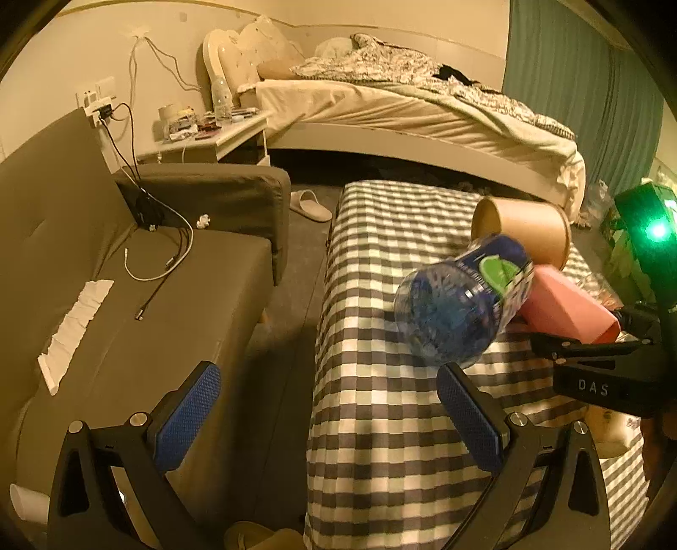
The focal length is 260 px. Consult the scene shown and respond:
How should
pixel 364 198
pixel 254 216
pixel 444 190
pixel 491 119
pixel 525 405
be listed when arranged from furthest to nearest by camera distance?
pixel 491 119, pixel 254 216, pixel 444 190, pixel 364 198, pixel 525 405

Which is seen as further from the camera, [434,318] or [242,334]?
[242,334]

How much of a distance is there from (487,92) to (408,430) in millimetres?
1673

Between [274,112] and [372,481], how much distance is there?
1361 mm

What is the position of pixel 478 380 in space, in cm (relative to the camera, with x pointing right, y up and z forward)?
(11.0, -6.6, 16.1)

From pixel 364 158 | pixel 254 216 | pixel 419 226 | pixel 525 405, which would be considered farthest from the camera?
pixel 364 158

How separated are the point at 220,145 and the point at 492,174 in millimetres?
1238

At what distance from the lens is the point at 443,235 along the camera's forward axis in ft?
0.884

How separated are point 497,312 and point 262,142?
3.998 feet

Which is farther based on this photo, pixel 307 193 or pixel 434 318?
pixel 307 193

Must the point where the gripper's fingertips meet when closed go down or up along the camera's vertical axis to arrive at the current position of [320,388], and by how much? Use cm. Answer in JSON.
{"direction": "down", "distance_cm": 3.5}

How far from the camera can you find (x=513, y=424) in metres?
0.060

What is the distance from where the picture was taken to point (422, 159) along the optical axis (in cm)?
108.9

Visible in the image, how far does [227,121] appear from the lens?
77.7 cm

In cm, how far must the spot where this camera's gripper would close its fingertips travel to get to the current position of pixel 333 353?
5.1

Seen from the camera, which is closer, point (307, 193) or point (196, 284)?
point (196, 284)

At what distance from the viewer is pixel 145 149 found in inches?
27.87

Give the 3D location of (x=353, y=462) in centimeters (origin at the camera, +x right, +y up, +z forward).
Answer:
(1.5, -10.0, 12.8)

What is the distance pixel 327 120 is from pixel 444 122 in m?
0.553

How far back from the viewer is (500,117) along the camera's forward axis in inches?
32.48

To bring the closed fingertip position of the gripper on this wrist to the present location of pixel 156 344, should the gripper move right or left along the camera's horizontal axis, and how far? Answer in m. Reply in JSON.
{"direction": "left", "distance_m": 0.314}

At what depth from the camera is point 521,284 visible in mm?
152

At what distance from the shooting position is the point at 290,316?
815mm

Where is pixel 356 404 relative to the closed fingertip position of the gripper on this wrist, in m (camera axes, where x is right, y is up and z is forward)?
(0.017, -0.037, 0.021)

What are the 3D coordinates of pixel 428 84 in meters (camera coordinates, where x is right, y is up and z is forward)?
(0.491, 1.008, 0.909)

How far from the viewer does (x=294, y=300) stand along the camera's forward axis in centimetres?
85.7

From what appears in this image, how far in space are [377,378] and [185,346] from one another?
0.370 meters
